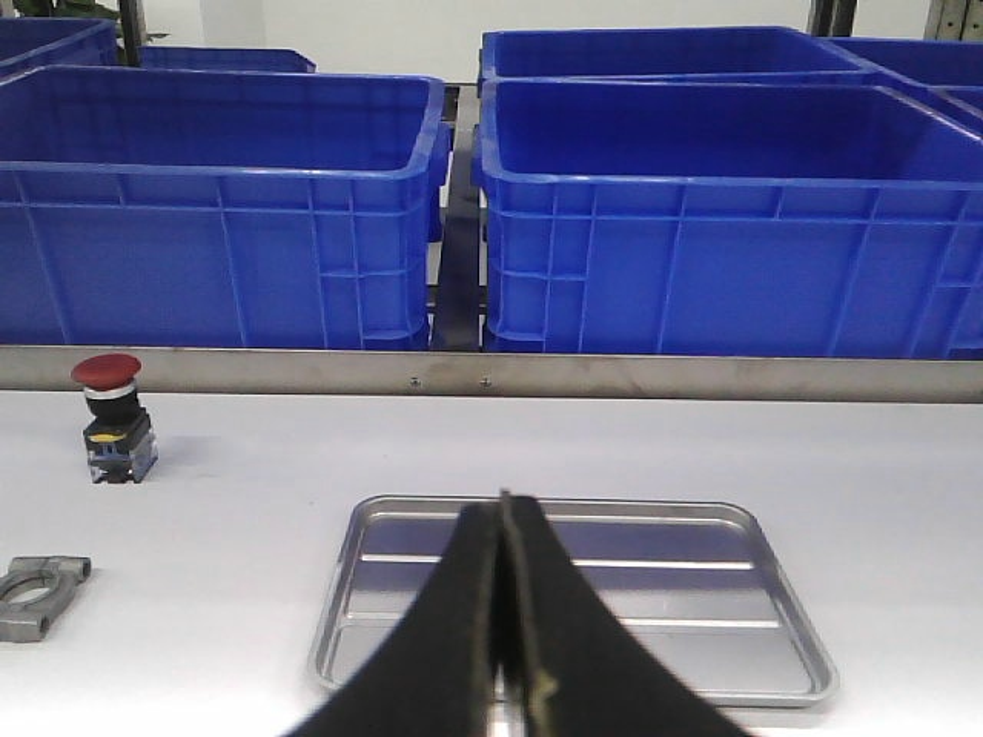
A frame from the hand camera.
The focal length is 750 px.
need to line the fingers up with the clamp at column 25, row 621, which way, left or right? left
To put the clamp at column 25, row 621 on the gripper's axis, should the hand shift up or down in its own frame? down
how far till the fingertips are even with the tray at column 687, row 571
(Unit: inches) 9.6in
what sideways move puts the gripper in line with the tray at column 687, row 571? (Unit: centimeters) right by 10.3cm
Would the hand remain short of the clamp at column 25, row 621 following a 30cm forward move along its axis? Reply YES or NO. NO
